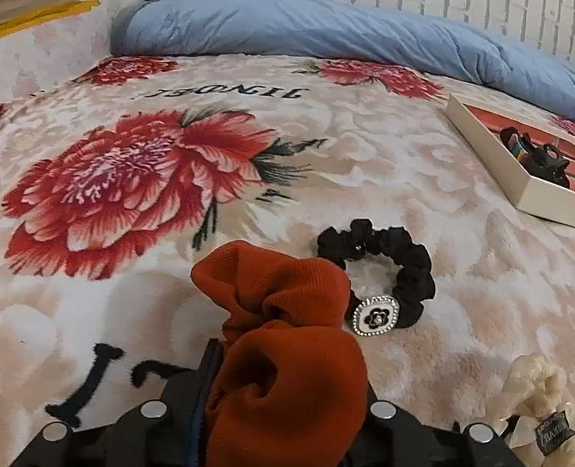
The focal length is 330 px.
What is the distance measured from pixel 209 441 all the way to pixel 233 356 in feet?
0.078

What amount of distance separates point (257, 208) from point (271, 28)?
64.9 centimetres

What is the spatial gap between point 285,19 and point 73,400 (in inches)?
31.66

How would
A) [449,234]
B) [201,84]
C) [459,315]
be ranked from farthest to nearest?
1. [201,84]
2. [449,234]
3. [459,315]

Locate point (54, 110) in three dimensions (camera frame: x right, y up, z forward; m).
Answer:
(-0.409, 0.234, 0.461)

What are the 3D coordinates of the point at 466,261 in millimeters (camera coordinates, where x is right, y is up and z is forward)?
(114, -15, 190)

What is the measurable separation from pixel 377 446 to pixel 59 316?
16.9cm

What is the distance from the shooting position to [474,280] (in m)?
0.178

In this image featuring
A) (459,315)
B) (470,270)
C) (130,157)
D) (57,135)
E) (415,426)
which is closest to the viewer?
(415,426)

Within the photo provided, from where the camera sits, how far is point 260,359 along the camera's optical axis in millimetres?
79

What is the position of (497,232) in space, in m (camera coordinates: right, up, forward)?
(0.156, 0.005, 0.213)

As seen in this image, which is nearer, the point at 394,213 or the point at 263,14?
the point at 394,213

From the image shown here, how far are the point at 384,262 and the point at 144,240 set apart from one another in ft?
0.481

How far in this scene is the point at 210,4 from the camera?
0.698 m

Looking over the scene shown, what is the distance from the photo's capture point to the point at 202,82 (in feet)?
1.672

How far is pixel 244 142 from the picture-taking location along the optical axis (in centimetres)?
29.7

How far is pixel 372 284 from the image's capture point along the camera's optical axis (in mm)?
174

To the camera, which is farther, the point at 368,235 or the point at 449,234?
the point at 449,234

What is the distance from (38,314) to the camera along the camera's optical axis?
0.482 ft

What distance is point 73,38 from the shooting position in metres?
0.583

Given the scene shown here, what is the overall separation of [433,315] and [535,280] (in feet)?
0.311

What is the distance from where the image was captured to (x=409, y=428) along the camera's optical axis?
64mm
